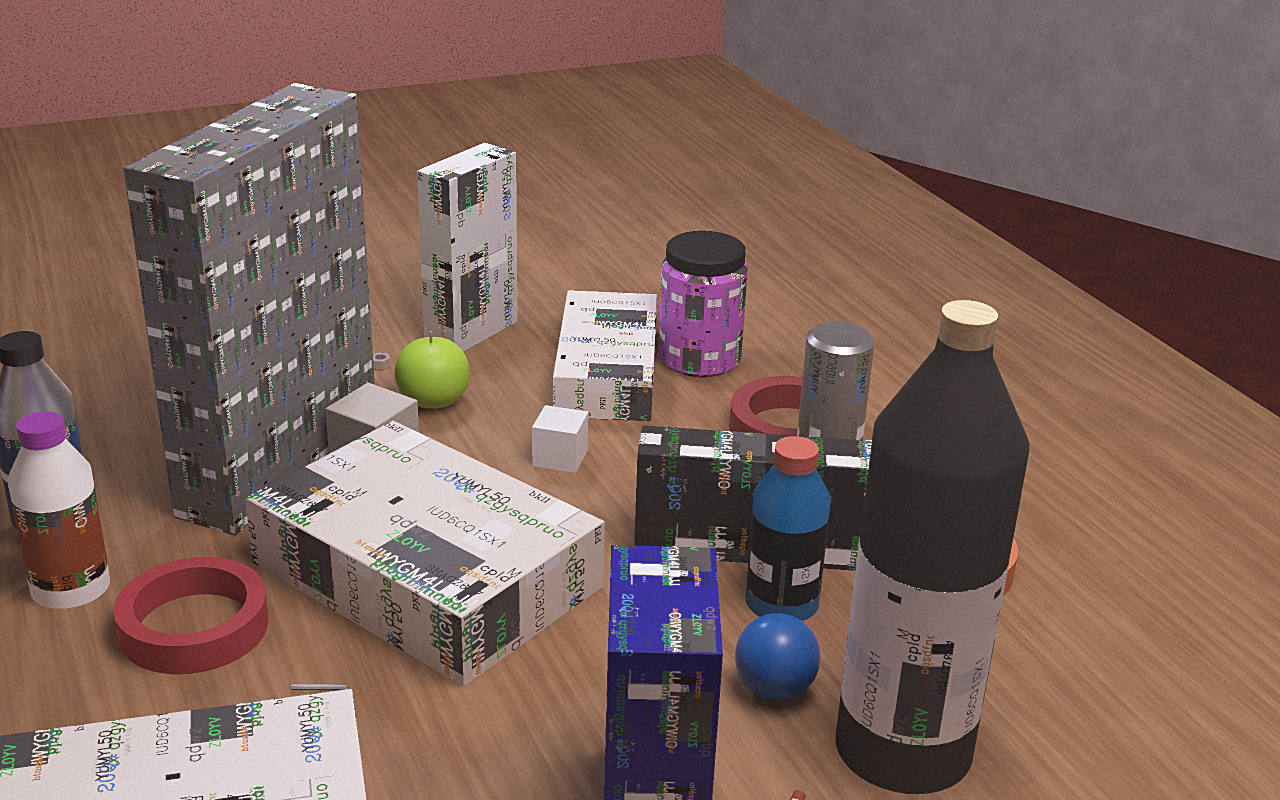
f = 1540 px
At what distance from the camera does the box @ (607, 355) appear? 136 cm
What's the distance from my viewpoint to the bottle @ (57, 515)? 105 cm
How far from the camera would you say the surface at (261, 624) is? 106 cm
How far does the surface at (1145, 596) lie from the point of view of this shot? 114 cm
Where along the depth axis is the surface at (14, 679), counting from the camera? 102 cm
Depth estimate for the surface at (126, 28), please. 192 cm
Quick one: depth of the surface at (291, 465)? 122 cm
